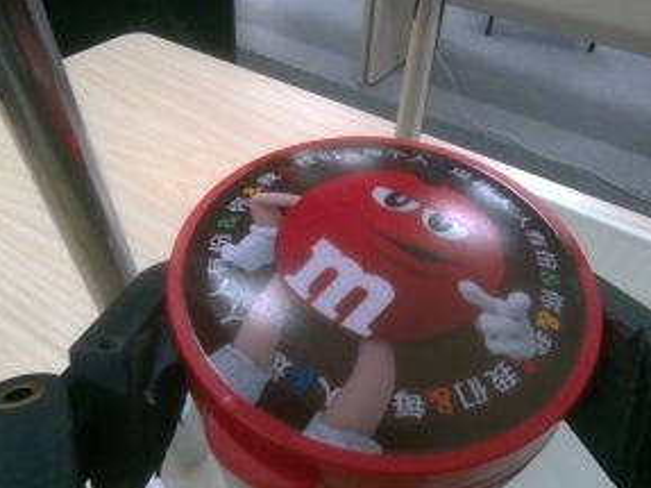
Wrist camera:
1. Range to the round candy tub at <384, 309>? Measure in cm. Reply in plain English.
In camera coordinates, the round candy tub at <384, 309> has a depth of 7.1cm.
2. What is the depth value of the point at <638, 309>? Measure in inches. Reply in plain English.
The estimated depth of the point at <638, 309> from the camera is 3.1in.
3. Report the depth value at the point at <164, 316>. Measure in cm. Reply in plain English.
The estimated depth of the point at <164, 316> from the camera is 8.0cm.
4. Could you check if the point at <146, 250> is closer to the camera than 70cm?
Yes
